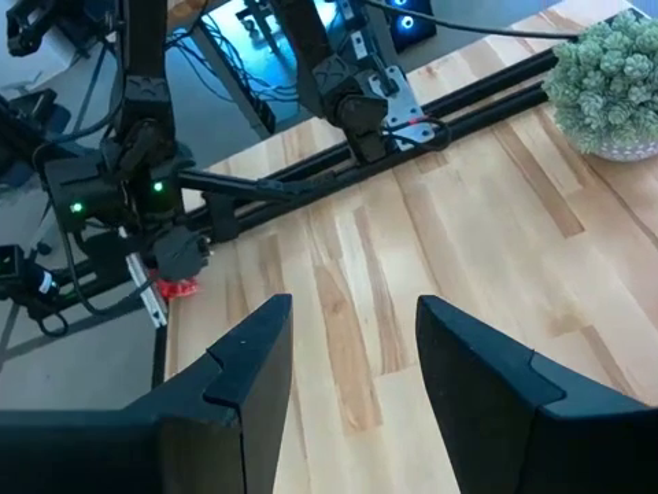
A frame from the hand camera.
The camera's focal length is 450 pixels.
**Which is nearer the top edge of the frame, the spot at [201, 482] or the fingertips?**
The fingertips.

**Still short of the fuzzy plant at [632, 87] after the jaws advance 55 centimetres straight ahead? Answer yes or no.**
No.

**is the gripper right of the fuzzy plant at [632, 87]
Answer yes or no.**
No.

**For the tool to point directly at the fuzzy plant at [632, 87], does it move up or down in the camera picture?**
Up.

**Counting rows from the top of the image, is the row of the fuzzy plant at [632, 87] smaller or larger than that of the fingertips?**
Smaller.

